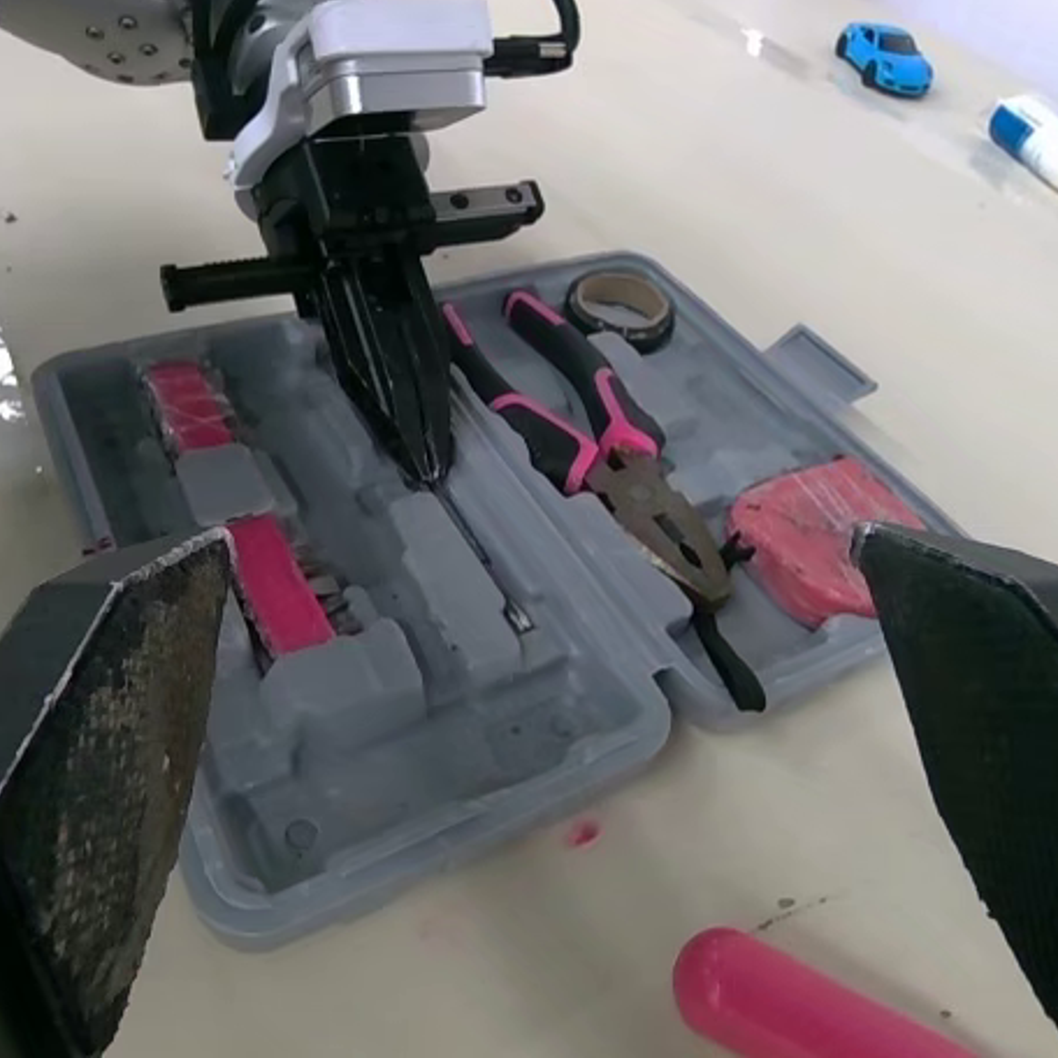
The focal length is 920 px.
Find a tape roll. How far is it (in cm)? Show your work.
Position in the image: (629, 305)
Edge pixels: (571, 288), (673, 326)
Apparent size = sqrt((673 - 571)^2 + (326 - 288)^2) = 109 px
True size ≈ 4.2 cm
Depth = focal length * true size / apparent size = 920 * 4.2 / 109 = 35.4 cm
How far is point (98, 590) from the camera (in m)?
0.073
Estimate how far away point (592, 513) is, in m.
0.275
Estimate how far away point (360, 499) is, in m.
0.278
